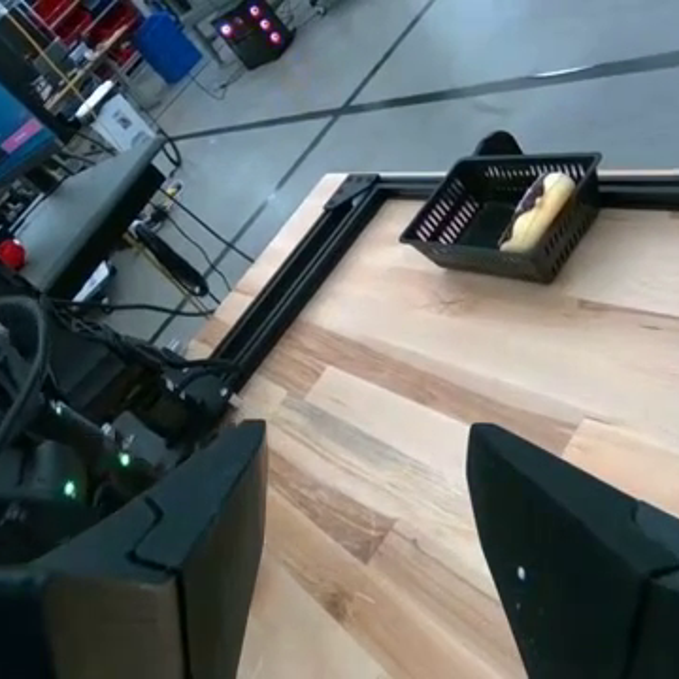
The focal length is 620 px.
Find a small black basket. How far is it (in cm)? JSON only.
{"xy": [464, 217], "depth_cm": 62.0}
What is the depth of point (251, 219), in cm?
328.2
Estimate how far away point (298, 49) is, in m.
4.764
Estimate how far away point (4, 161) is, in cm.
96.8
